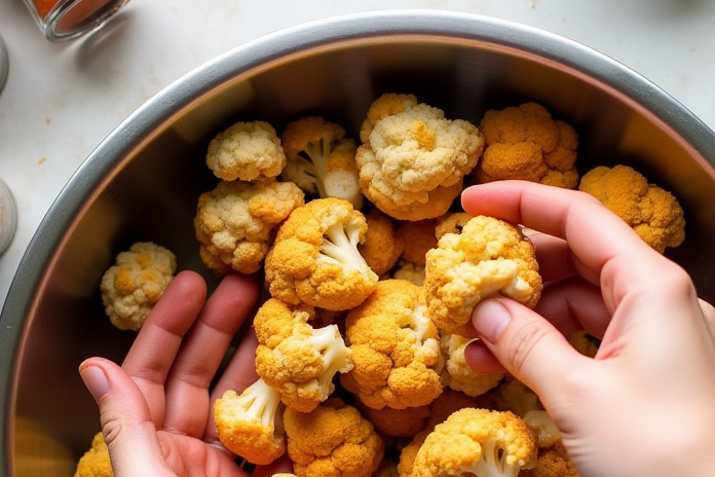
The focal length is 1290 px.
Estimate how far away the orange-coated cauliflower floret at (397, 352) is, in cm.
62.9
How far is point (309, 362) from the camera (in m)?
0.626
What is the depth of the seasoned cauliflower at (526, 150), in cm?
63.3
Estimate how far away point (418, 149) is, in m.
0.629
